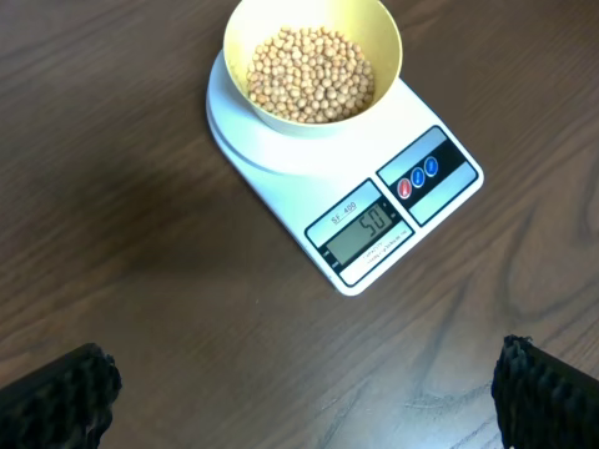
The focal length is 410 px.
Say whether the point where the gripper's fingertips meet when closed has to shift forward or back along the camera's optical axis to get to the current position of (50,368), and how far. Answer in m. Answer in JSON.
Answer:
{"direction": "back", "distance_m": 0.018}

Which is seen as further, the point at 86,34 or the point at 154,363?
the point at 86,34

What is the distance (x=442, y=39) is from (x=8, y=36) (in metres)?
0.391

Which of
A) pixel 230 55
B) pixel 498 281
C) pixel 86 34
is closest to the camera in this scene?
pixel 230 55

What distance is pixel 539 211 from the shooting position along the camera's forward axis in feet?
1.080

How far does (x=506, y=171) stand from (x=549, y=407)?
302 mm

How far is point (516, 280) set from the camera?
1.031 feet

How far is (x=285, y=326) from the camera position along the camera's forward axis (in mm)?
302

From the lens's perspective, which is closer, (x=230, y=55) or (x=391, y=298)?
(x=230, y=55)

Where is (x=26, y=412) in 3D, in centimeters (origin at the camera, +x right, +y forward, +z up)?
(-4.5, 6.7, -3.1)

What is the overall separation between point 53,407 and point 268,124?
234mm

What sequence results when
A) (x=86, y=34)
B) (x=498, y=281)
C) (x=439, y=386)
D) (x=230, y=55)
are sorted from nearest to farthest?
(x=230, y=55), (x=439, y=386), (x=498, y=281), (x=86, y=34)

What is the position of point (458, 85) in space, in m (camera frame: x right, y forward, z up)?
(0.142, 0.357, 0.124)

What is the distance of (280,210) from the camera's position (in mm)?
304

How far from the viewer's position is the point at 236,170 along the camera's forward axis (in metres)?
0.333

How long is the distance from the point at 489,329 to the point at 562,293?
2.66 inches

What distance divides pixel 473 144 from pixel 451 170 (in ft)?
0.154

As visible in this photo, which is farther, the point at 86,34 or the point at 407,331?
the point at 86,34

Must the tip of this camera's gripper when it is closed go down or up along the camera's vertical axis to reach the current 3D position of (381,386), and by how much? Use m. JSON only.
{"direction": "down", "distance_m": 0.084}

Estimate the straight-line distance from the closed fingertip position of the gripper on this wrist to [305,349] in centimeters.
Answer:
21.1

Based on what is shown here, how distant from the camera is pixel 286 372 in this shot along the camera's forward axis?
294mm

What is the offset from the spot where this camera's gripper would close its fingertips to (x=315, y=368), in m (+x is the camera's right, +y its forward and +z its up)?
(0.010, 0.200, -0.071)

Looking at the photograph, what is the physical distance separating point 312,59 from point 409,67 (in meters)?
0.107

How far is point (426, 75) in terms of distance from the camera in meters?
0.359

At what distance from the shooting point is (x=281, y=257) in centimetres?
31.5

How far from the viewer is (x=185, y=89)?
0.351 meters

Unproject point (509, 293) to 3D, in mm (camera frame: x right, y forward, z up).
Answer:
(164, 312, -54)
